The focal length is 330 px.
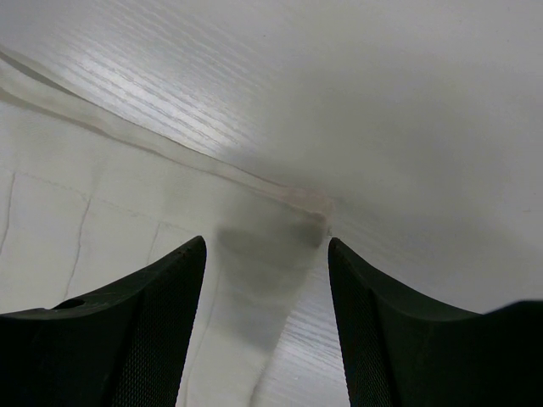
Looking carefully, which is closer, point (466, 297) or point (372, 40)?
point (372, 40)

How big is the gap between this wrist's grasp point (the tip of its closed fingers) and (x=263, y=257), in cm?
2.5

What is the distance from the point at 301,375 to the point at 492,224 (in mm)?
132

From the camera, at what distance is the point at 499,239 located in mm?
169

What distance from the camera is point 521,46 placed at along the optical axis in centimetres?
14.8

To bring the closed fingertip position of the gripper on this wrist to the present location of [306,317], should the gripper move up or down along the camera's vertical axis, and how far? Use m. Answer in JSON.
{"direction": "down", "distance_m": 0.044}

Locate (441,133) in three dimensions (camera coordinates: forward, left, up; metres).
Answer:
(0.157, -0.077, 0.032)

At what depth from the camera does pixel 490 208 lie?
165mm

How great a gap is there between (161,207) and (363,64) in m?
0.118

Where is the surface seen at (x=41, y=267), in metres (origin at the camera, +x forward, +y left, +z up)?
(0.175, 0.126, -0.035)

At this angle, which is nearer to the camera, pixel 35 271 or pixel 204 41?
pixel 204 41

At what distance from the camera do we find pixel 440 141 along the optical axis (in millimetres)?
158

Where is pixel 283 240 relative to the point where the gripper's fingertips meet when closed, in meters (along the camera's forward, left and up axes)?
(0.021, -0.008, -0.001)

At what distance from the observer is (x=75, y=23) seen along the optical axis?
149mm

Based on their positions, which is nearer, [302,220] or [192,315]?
[192,315]

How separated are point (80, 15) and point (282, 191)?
121 millimetres

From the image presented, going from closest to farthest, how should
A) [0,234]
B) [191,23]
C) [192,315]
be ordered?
[192,315], [191,23], [0,234]

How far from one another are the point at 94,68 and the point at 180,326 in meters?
0.124

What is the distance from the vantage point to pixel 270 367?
0.616 ft

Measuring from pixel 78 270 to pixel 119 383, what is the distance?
0.127m

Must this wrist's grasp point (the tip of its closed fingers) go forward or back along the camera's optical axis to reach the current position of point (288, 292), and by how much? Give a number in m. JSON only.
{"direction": "forward", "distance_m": 0.028}

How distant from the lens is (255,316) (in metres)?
0.180

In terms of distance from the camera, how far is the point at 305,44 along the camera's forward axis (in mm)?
150

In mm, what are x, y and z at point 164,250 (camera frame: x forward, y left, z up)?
(172, 59, -26)

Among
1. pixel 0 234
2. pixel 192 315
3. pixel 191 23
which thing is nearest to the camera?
pixel 192 315

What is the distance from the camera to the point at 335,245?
0.132 metres

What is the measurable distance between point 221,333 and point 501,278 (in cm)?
15.2
